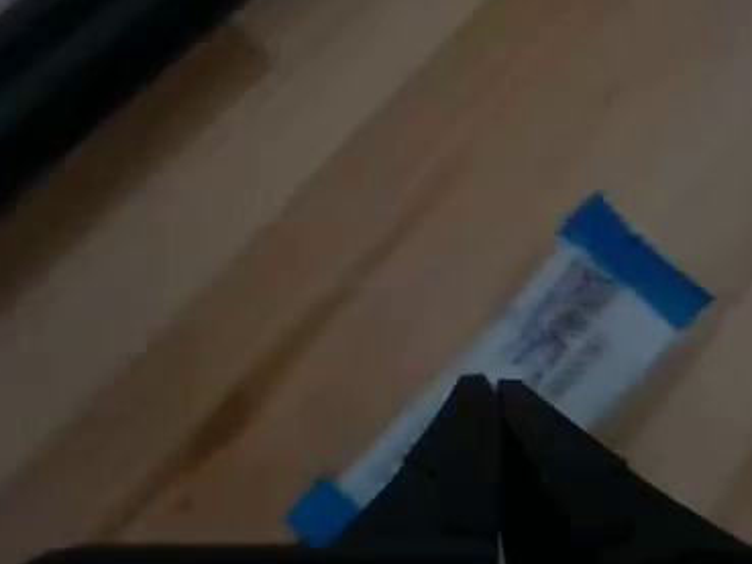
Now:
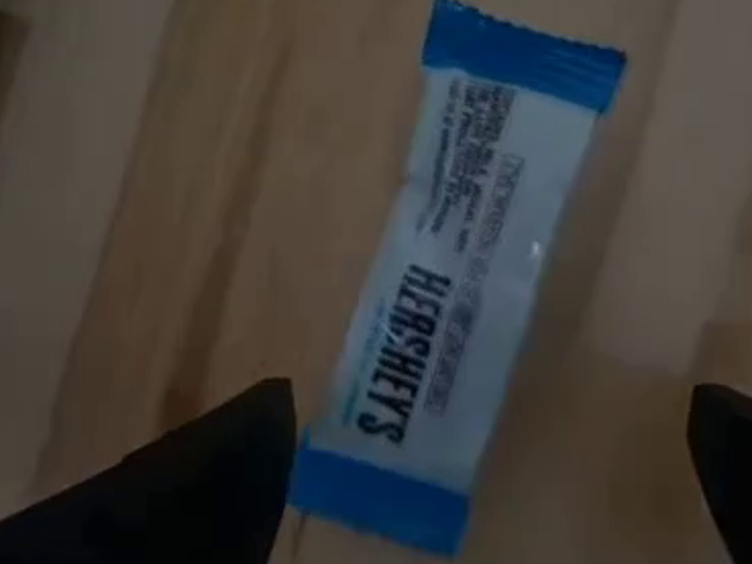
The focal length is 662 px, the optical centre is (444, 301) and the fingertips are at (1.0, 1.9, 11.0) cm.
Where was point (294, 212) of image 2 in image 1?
[403, 297]
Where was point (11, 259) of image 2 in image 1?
[159, 231]
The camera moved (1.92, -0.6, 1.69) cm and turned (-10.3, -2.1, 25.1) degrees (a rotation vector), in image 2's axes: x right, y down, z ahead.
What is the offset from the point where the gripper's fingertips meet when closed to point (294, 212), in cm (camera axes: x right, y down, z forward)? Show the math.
Match in image 1: (403, 297)
Lens distortion: small
With the camera's turn undone = (403, 297) rotated by (10.3, 2.1, -25.1) degrees = (402, 193)
Parallax in x = 402 − 294 = 108 px
Pixels from centre = 402 − 444 = -42 px
Depth = (focal length × move right − pixels from centre × move ahead) / parallax = (662 × 1.92 − (-42) × 1.69) / 108 = (1271.04 − (-70.98)) / 108 = 1342.02 / 108 = 12.4 cm
Right of the camera = (x − centre x) × depth / focal length = (294 − 444) × 12.4 / 662 = -2.8 cm
Down from the camera = (y − centre y) × depth / focal length = (212 − 301) × 12.4 / 662 = -1.7 cm
Offset = (right, down, depth) − fingertips = (-2.8, -1.7, 12.4) − (1.0, 1.9, 11.0) = (-3.8, -3.6, 1.4) cm
Between the fingers? no
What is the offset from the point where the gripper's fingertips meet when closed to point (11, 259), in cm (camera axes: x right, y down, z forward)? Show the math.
Match in image 1: (159, 231)
Lens distortion: small
With the camera's turn undone = (159, 231) rotated by (10.3, 2.1, -25.1) degrees = (153, 238)
Parallax in x = 153 − 11 = 142 px
Pixels from centre = 153 − 444 = -291 px
Depth = (focal length × move right − pixels from centre × move ahead) / parallax = (662 × 1.92 − (-291) × 1.69) / 142 = (1271.04 − (-491.79)) / 142 = 1762.83 / 142 = 12.4 cm
Right of the camera = (x − centre x) × depth / focal length = (11 − 444) × 12.4 / 662 = -8.1 cm
Down from the camera = (y − centre y) × depth / focal length = (259 − 301) × 12.4 / 662 = -0.8 cm
Offset = (right, down, depth) − fingertips = (-8.1, -0.8, 12.4) − (1.0, 1.9, 11.0) = (-9.1, -2.7, 1.4) cm
Between the fingers? no
